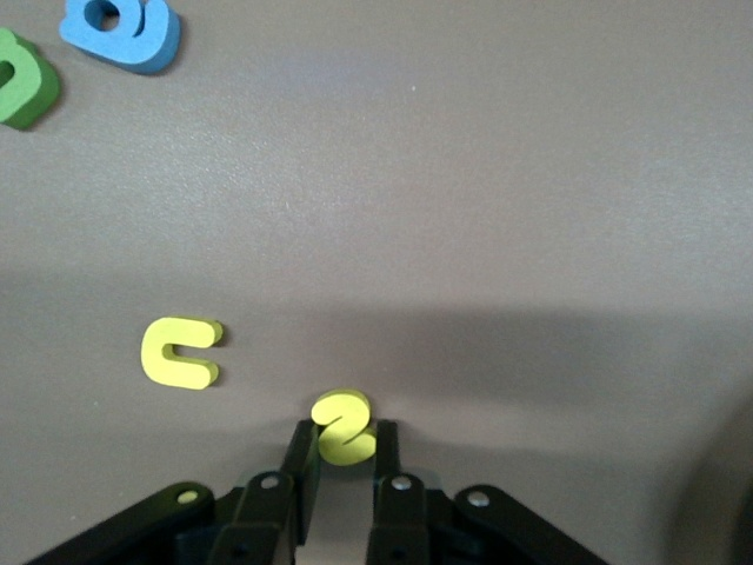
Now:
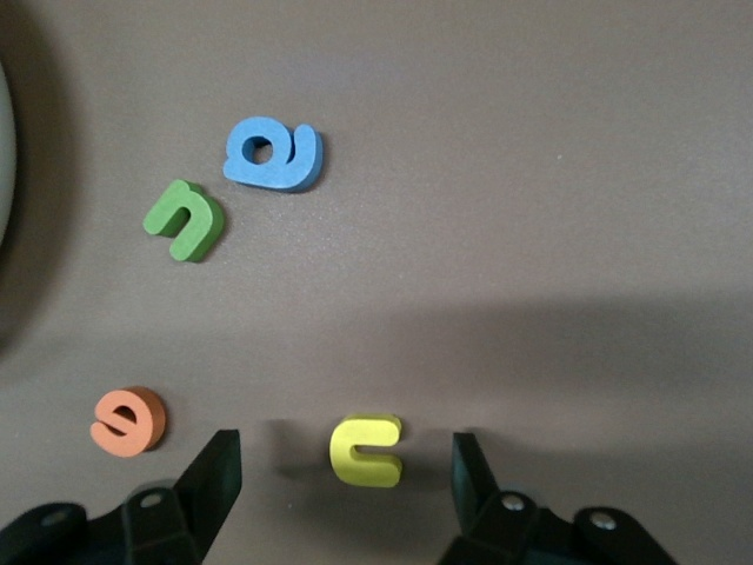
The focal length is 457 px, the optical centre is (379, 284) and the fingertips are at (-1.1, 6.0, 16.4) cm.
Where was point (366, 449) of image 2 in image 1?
[181, 349]
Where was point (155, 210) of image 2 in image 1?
out of view
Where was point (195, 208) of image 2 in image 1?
[21, 66]
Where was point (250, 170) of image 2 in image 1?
[90, 35]
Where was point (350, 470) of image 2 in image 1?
[159, 367]
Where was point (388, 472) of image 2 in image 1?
[200, 375]
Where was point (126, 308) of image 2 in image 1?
out of view
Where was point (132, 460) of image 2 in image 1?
out of view
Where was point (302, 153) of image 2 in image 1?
[152, 29]
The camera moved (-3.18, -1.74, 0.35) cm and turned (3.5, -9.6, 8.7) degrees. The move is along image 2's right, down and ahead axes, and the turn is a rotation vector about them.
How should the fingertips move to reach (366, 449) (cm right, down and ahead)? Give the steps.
Match in image 1: (181, 349)
Lens distortion: small
With the camera's turn undone = (181, 349) rotated by (-3.5, 9.6, -8.7) degrees = (278, 396)
Shift in x = 278 - 366 = -88 px
Pixels from centre = 278 - 379 = -101 px
Depth = (focal length * move right - pixels from centre * move ahead) / shift = (457 * (-3.18) - (-101) * 0.35) / (-88) = (-1453.26 - (-35.35)) / (-88) = -1417.91 / (-88) = 16.1 cm
Right of the camera = (x - centre x) * depth / focal length = (366 - 379) * 16.1 / 457 = -0.5 cm
Down from the camera = (y - centre y) * depth / focal length = (449 - 284) * 16.1 / 457 = 5.8 cm
Offset = (right, down, depth) - fingertips = (-0.5, 5.8, 16.1) - (-1.1, 6.0, 16.4) = (0.6, -0.2, -0.3) cm
Between the fingers? yes
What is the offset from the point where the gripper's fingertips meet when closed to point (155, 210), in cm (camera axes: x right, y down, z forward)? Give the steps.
Match in image 1: out of view, so can't triangulate
Depth: about 16.7 cm
Right of the camera = (x - centre x) * depth / focal length = (155 - 379) * 16.7 / 457 = -8.2 cm
Down from the camera = (y - centre y) * depth / focal length = (210 - 284) * 16.7 / 457 = -2.7 cm
Offset = (right, down, depth) - fingertips = (-8.2, -2.7, 16.7) - (-1.1, 6.0, 16.4) = (-7.1, -8.7, 0.3) cm
Between the fingers? no
